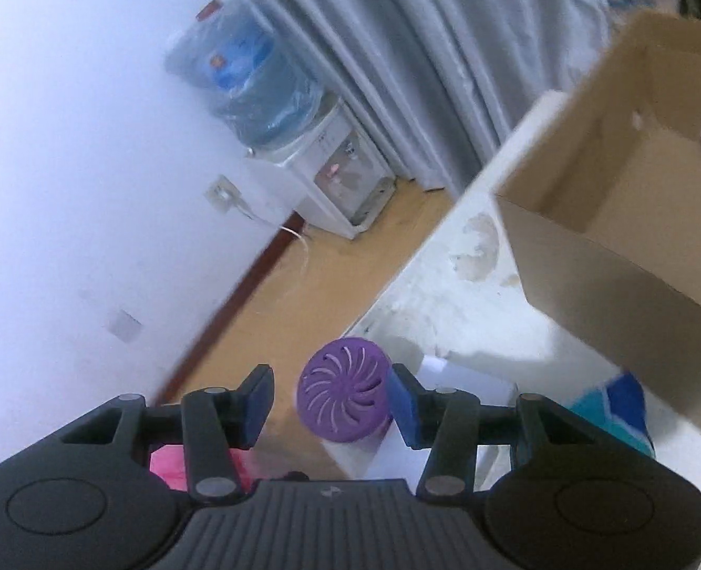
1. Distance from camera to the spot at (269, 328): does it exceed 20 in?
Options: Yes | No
Yes
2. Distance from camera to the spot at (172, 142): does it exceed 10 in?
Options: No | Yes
Yes
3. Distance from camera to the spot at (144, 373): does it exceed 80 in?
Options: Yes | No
No
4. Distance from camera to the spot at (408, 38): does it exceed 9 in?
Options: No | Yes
Yes
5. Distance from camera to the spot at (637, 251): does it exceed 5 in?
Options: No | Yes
Yes
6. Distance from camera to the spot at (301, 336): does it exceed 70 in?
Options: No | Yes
No
